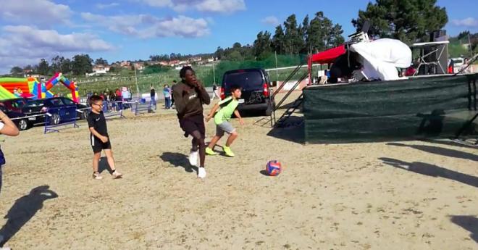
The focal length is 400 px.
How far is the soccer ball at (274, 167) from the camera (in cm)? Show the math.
Endpoints: (265, 167), (281, 167)
Actual span: about 27.0 cm
Span in pixels = 281 - 265 = 16 px
Depth = focal length * actual span / span in pixels = 400 * 27.0 / 16 = 675.0 cm
